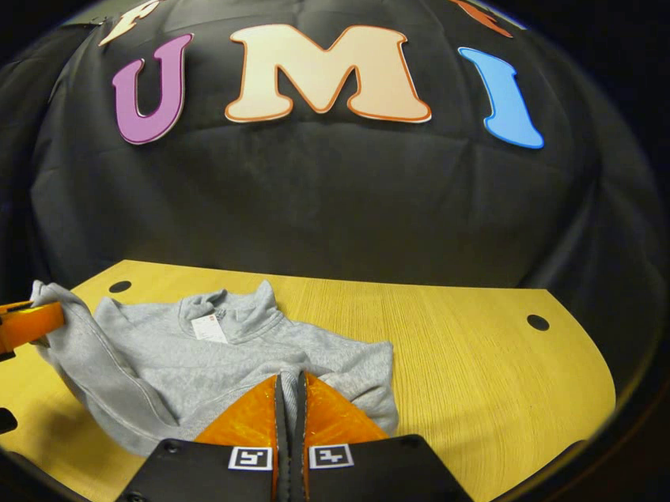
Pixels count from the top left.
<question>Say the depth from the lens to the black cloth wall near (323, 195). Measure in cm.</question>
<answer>44.3</answer>
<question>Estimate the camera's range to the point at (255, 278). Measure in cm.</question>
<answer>49.4</answer>
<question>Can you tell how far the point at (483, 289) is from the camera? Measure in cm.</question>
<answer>46.6</answer>
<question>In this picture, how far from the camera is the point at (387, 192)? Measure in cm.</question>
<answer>43.6</answer>
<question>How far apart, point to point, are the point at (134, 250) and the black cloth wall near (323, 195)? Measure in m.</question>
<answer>0.491</answer>
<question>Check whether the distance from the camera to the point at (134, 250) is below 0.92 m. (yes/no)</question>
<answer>Yes</answer>
